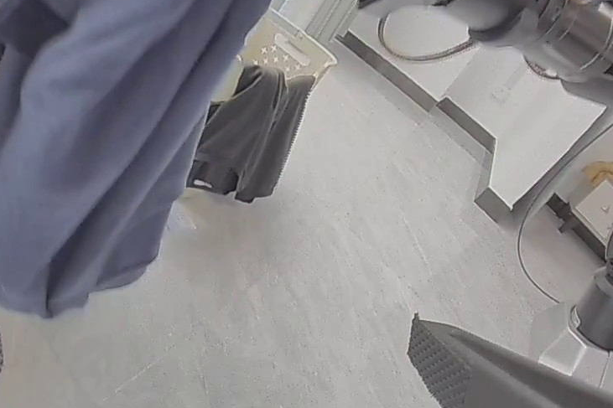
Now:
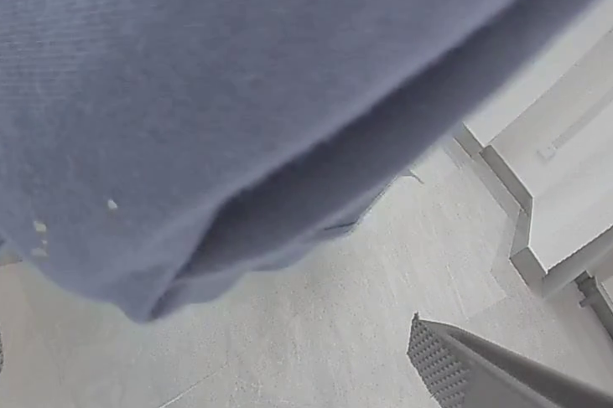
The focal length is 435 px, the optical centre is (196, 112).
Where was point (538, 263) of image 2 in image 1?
[501, 200]
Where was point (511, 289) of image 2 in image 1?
[482, 230]
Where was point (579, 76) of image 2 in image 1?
hidden
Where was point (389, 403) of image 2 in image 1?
[351, 346]
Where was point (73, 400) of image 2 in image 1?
[68, 374]
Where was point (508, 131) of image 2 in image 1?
[457, 83]
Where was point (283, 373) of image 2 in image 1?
[245, 332]
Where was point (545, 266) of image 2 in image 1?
[509, 202]
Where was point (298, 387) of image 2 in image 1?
[260, 342]
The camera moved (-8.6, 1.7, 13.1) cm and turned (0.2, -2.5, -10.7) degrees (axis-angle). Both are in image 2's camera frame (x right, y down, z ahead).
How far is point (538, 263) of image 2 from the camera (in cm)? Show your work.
Match in image 1: (501, 200)
Lens distortion: too large to triangulate
Depth ~ 137.3 cm
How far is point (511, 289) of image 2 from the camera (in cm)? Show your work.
Match in image 1: (482, 230)
Lens distortion: too large to triangulate
Depth ~ 127.7 cm
